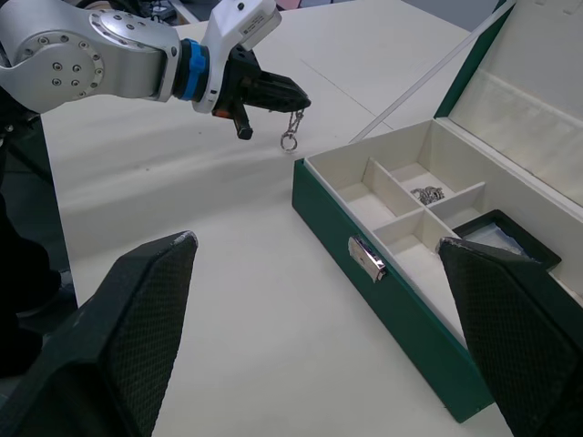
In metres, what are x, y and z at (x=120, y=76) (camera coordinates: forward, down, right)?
(0.272, -0.108, -0.131)

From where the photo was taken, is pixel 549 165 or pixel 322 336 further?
pixel 549 165

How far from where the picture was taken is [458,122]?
14.23 inches

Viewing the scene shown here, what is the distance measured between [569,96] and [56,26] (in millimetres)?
381

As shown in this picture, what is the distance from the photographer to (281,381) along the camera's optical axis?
23.4 centimetres

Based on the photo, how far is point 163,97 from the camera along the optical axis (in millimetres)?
304

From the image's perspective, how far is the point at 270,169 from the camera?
38.1 centimetres

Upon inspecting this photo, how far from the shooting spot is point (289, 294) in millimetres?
279

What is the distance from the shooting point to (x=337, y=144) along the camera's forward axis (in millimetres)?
411

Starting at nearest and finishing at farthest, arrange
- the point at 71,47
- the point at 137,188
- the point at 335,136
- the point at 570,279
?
the point at 71,47
the point at 570,279
the point at 137,188
the point at 335,136

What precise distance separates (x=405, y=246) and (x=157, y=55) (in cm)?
25.7

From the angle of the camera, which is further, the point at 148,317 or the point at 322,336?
the point at 322,336

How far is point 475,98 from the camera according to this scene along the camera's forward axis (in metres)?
0.348

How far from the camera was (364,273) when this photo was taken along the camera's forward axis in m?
0.266

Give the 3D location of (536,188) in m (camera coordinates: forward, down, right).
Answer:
(0.296, -0.025, 0.206)

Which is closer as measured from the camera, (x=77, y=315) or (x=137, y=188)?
(x=77, y=315)

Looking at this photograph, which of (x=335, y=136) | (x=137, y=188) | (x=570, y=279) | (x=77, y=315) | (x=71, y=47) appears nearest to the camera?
(x=77, y=315)

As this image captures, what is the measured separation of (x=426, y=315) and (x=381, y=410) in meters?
0.069

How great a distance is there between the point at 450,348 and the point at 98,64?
30.1cm

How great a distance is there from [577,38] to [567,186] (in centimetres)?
11.4

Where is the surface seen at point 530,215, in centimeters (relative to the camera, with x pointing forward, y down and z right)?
(30.4, -0.2, 20.7)

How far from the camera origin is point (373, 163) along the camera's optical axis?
1.134 ft

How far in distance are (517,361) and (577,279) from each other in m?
0.281
